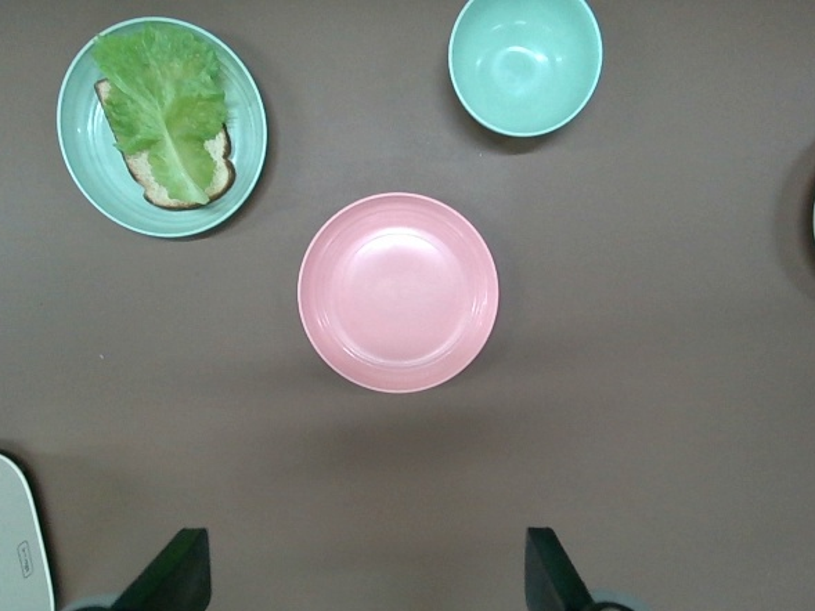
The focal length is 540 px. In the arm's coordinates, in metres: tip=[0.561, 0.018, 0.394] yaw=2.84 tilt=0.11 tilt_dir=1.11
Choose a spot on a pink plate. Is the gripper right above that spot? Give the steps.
Pink plate: pixel (396, 289)
Where the gripper would land: (399, 324)
Offset right in the image ~ -0.003 m
Offset up in the image ~ 0.036 m
Image right, in the arm's axes = (cos(yaw), sin(yaw)) = (cos(2.84), sin(2.84)) = (-0.955, 0.297)
Image up, in the arm's axes = (-sin(yaw), cos(yaw)) = (-0.297, -0.955)
Move = offset right * image right + offset up * image up = -0.003 * (-0.955, 0.297) + 0.036 * (-0.297, -0.955) = (-0.008, -0.035) m
Goal = tip + move = (0.561, 0.018) + (-0.008, -0.035) = (0.553, -0.017) m
Distance to move = sqrt((-0.008)**2 + (-0.035)**2) = 0.036 m
Lined up (within 0.02 m)? 0.036 >= 0.02, so no
